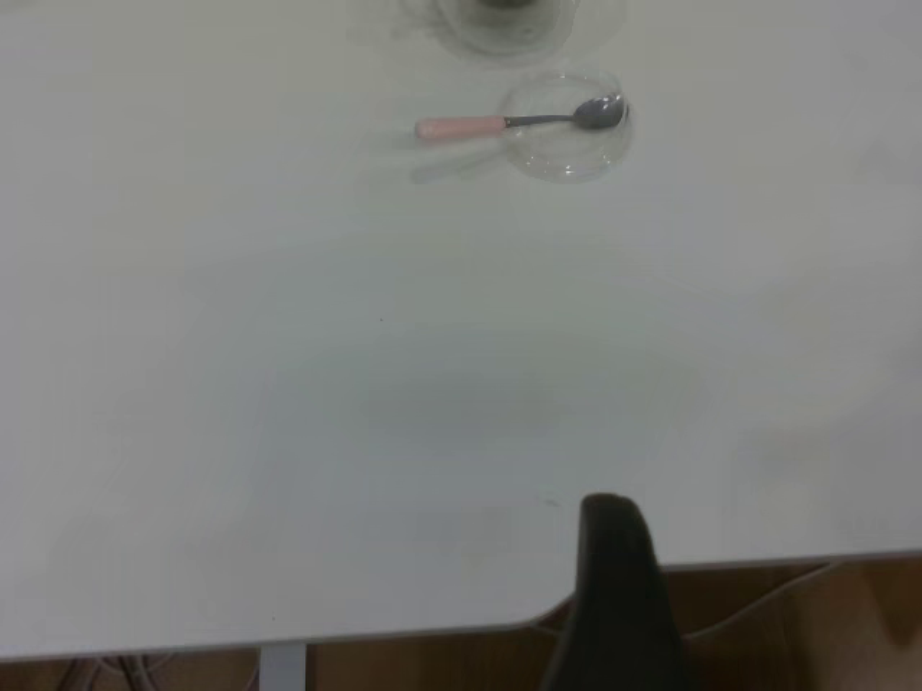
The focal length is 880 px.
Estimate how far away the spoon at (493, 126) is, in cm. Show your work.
Real size ≈ 13.6 cm
Endpoints: (417, 137), (627, 108)
Apparent size = √((627 − 417)² + (137 − 108)²) = 212 px
Depth = focal length × real size / apparent size = 880 × 13.6 / 212 = 56.5 cm
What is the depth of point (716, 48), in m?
0.597
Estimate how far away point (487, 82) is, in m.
0.588
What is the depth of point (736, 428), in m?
0.479
